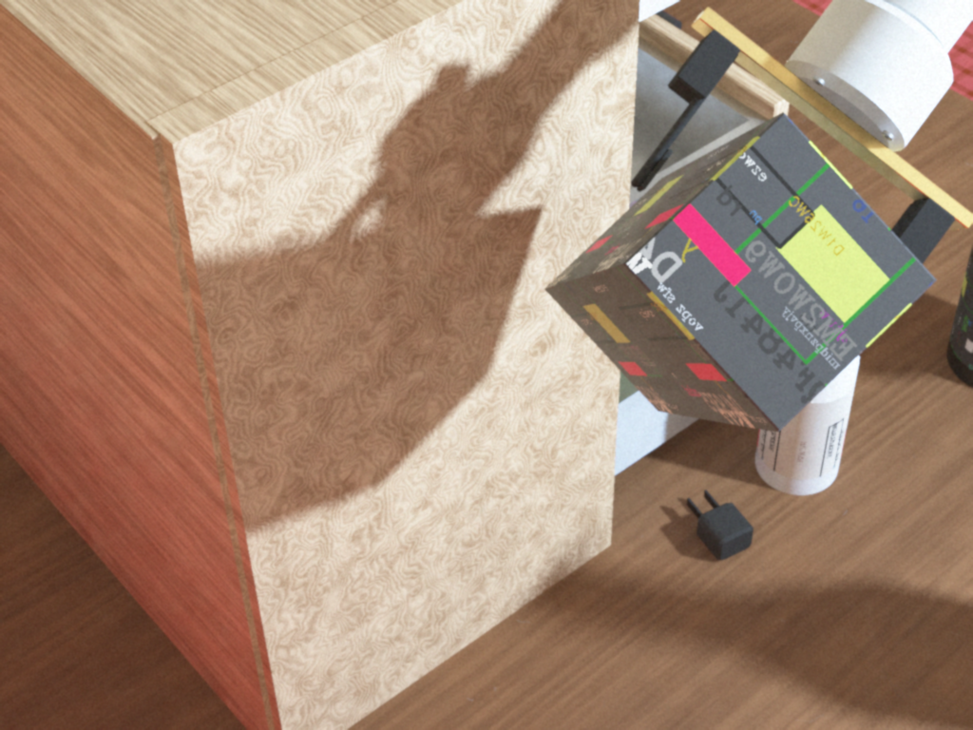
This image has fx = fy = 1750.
### Need to know if the spot at [624, 386] is further from the camera than the box near [742, 281]. Return JSON.
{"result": true}

### how far away is the plug near [722, 528] from the camera in this shot
I need it in centimetres. Return JSON.
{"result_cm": 105.0}

### Can you tell me which is farther away, the spot at [755, 283] or the spot at [412, 535]? Return JSON.
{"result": "spot at [412, 535]"}

